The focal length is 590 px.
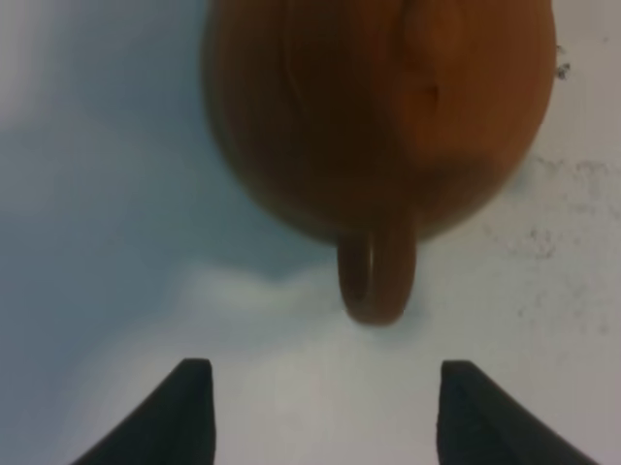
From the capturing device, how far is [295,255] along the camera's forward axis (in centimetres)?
21.0

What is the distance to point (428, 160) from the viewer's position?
0.146 m

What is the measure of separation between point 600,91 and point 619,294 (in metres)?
0.075

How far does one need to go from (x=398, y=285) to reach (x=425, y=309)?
6.6cm

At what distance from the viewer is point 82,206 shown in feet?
0.660

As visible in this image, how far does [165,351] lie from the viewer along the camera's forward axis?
21.1cm

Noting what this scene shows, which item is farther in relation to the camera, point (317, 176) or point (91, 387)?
point (91, 387)

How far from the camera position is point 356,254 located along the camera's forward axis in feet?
0.529

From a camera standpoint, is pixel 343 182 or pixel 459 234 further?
pixel 459 234

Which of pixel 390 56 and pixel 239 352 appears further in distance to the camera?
pixel 239 352

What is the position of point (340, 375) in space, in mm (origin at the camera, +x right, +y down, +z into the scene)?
(11, 53, 218)

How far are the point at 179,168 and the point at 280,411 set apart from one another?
96 millimetres

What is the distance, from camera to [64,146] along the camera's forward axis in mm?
198

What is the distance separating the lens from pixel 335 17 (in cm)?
13.6

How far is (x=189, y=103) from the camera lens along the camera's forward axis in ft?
0.653

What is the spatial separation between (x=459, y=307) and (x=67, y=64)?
0.522 ft

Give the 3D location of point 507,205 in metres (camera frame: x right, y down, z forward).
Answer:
(0.072, -0.009, 0.214)

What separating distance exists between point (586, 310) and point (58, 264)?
191 mm

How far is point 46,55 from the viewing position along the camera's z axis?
0.634 feet

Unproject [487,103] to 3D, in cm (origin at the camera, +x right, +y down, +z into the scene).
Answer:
(4.4, -3.2, 14.7)

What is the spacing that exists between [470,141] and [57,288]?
0.475ft
